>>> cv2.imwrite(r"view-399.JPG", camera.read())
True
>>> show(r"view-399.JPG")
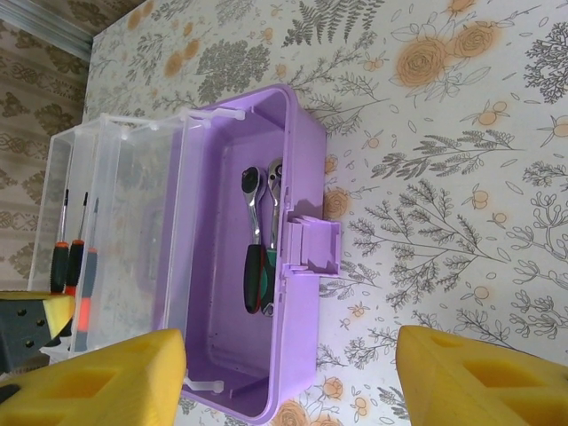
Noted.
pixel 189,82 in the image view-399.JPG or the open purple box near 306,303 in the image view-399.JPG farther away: Pixel 189,82 in the image view-399.JPG.
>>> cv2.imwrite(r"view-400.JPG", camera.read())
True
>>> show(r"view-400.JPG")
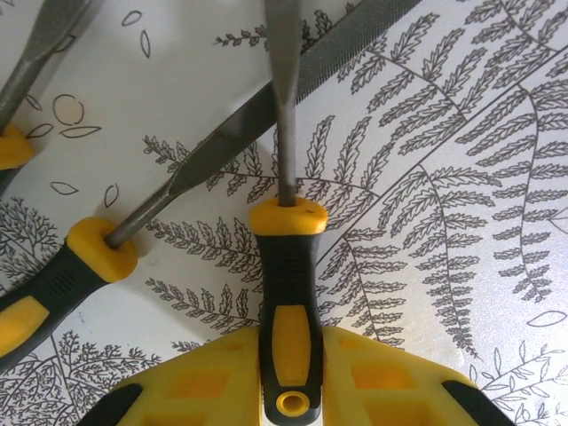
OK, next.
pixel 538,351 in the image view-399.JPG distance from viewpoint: 22.1 centimetres.
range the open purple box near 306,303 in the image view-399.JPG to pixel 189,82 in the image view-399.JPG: 35.5 centimetres.
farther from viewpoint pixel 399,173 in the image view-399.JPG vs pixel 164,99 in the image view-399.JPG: Pixel 164,99 in the image view-399.JPG.
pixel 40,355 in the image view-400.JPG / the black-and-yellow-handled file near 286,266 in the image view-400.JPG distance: 8.5 centimetres.
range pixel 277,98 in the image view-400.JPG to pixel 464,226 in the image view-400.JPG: 5.3 centimetres.
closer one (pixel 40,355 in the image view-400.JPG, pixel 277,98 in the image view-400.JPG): Pixel 277,98 in the image view-400.JPG.
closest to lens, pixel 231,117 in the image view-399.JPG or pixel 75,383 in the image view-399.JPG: Pixel 75,383 in the image view-399.JPG.
